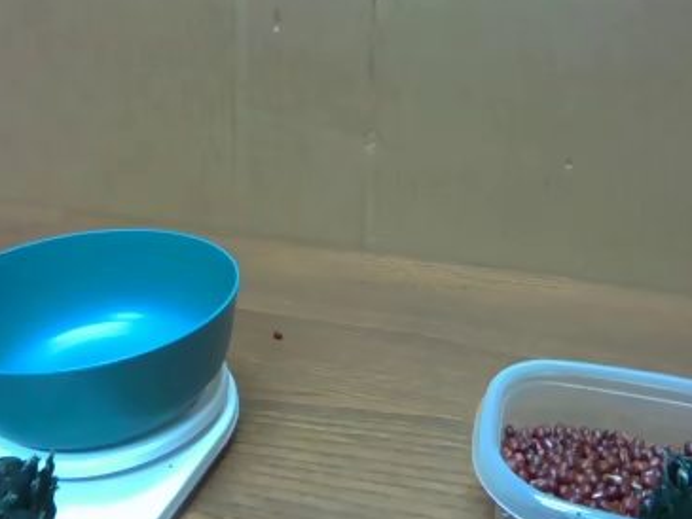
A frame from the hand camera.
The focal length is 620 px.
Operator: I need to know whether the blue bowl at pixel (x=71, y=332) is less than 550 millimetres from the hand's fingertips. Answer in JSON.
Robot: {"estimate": true}
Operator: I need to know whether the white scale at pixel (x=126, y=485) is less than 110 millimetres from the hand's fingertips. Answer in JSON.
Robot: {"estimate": false}
